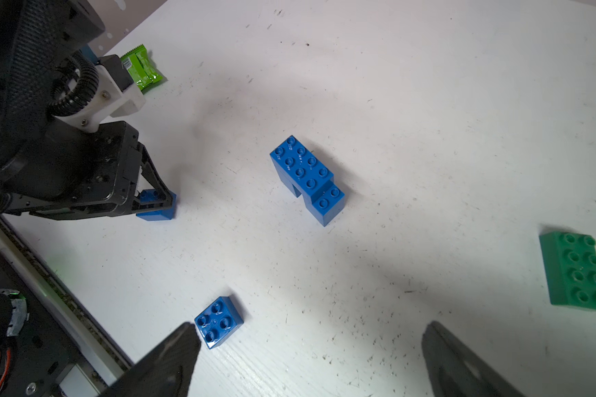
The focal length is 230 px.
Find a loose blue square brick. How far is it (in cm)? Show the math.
Position in the image: (218, 322)
Edge pixels: (206, 308), (229, 335)
Size in the image = sqrt((229 - 206)^2 + (335 - 308)^2) = 35 px
Real size: about 3.4 cm
Depth = focal length * real size / size in the image = 230 * 3.4 / 35 = 22.3 cm
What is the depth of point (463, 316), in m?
0.221
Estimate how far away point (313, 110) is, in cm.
32.5
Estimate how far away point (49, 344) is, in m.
0.239
